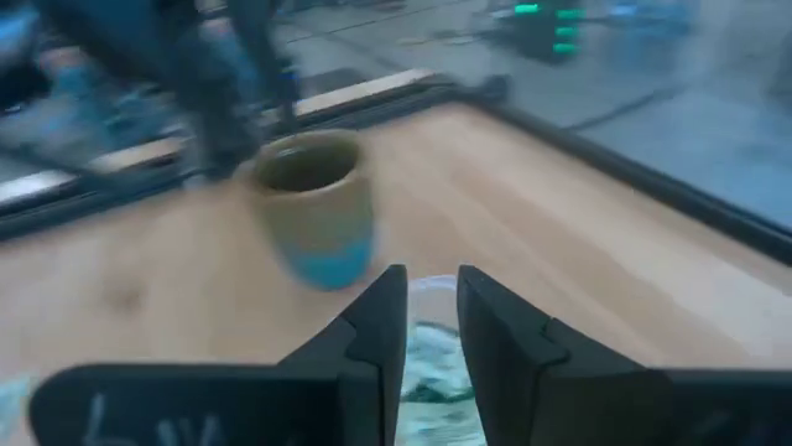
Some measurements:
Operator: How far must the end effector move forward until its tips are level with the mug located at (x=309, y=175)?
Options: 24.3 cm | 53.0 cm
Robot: 24.3 cm
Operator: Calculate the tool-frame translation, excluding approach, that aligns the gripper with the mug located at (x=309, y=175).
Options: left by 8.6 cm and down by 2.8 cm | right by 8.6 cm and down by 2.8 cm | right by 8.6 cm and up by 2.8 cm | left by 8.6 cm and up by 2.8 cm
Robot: left by 8.6 cm and down by 2.8 cm
